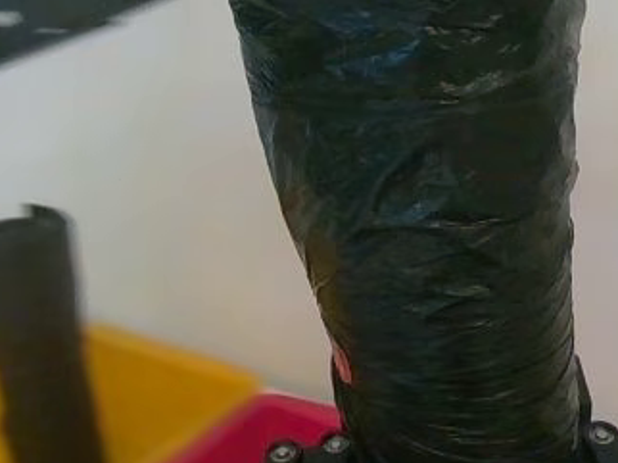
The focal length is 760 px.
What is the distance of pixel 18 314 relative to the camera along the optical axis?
0.368 metres

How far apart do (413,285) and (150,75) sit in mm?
422

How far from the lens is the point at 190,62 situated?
0.477 metres

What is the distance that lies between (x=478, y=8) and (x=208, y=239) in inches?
17.05

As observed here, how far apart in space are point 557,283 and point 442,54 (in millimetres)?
43

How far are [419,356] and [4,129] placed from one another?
0.575m

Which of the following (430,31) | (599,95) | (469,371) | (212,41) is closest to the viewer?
(430,31)

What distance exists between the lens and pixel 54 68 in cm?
56.0

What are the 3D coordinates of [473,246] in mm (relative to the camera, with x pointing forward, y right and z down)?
(106, 24, 2)

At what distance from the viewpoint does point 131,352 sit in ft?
1.536

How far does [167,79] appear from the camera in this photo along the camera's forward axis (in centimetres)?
49.4

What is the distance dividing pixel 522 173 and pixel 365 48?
2.8 cm

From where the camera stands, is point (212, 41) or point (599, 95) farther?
point (212, 41)

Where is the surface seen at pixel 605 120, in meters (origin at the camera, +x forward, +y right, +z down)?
(0.348, 0.143, -0.054)

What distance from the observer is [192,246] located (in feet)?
1.731

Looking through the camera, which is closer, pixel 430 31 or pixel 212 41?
pixel 430 31

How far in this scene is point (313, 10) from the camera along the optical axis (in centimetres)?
9.8

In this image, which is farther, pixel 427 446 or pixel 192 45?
pixel 192 45

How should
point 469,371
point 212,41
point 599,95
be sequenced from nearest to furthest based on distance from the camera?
point 469,371 < point 599,95 < point 212,41

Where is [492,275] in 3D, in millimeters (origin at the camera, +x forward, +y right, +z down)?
(109, 27, 7)

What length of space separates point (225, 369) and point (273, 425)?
68 mm

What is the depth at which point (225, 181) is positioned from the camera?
49.0 centimetres

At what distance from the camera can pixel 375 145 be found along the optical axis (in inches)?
4.05
